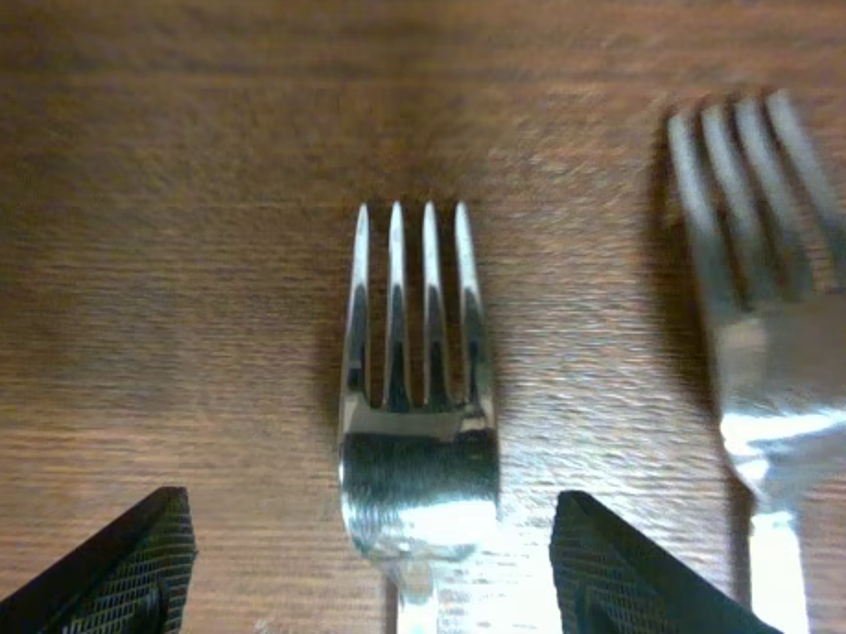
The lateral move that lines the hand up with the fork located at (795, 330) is 7 cm to the right.
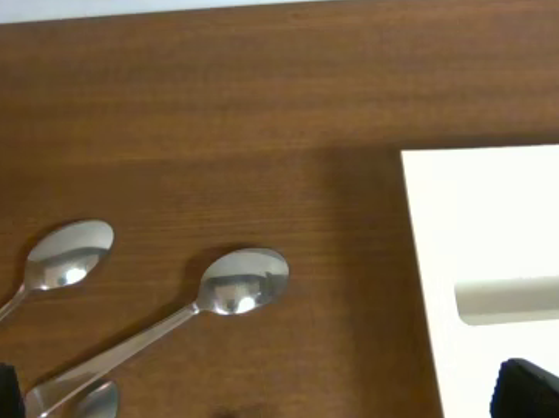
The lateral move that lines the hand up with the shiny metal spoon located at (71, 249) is 13 cm to the left.
